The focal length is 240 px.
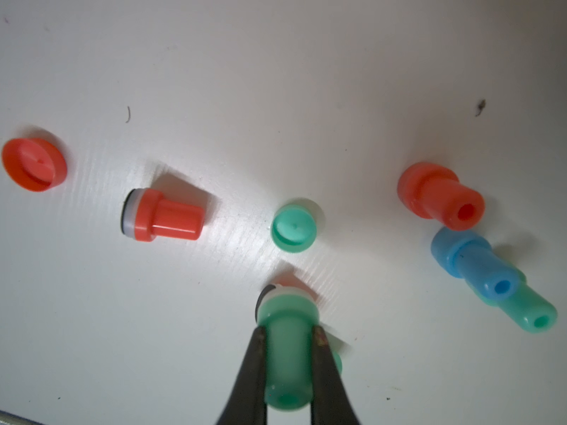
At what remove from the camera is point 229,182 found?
137mm

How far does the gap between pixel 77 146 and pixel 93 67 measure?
40 mm

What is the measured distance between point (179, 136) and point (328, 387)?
12.4 centimetres

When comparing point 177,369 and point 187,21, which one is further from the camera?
point 177,369

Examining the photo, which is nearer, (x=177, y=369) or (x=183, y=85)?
(x=183, y=85)

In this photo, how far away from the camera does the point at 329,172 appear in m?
0.136

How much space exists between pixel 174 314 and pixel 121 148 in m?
0.107

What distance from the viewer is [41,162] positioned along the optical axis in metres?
0.132

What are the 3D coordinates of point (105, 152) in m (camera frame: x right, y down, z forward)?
(-0.097, -0.031, 0.131)

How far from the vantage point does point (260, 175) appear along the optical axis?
0.136 meters

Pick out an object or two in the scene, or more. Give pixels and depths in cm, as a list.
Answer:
- green stamp (288, 353): 7.7 cm
- green cap (293, 225): 14.0 cm

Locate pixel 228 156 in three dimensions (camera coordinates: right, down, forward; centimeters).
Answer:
(-3.0, -2.9, 13.2)

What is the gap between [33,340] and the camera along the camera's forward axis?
0.583 feet

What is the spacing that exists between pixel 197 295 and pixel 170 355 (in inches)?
2.27

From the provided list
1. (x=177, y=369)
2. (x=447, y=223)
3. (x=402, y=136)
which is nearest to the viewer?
(x=447, y=223)

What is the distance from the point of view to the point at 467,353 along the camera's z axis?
0.605 feet

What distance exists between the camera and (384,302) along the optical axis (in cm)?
16.7

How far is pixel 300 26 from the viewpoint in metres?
0.112
